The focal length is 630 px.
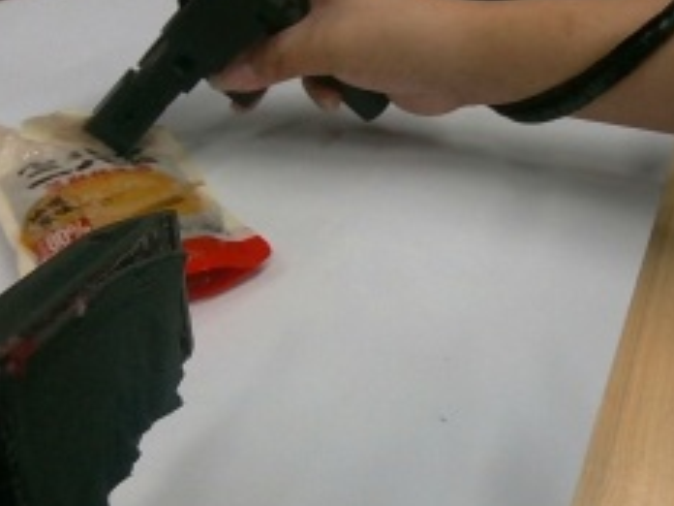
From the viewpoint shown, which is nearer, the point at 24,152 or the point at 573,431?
the point at 573,431

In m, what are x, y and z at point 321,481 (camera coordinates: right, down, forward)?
(-0.004, 0.072, 0.206)

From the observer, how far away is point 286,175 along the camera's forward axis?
0.34 metres

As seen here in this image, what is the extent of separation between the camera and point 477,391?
230 mm

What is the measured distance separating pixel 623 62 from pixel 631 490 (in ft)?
0.56

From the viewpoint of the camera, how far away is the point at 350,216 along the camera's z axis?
310 mm

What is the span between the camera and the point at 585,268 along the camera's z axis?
0.28m

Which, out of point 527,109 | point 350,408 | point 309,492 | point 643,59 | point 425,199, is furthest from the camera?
point 425,199

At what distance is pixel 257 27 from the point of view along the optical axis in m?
0.29

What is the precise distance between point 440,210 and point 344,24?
10.0 cm

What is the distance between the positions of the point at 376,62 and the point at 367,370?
0.474 ft

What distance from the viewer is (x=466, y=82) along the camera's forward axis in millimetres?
290

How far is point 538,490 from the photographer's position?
20.0 cm

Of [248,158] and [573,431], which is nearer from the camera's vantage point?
[573,431]

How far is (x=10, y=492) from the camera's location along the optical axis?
0.213 feet

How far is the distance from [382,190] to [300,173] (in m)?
0.04

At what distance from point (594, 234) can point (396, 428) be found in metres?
0.15

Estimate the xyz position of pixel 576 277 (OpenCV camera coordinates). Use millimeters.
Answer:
(108, 11, 275)

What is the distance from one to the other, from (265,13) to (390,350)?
0.515 ft

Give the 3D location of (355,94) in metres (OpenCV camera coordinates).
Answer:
(0.011, -0.085, 0.336)

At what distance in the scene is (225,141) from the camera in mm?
362

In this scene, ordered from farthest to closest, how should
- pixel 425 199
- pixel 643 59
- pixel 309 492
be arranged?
pixel 425 199 > pixel 643 59 > pixel 309 492

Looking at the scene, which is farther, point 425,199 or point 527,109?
point 425,199
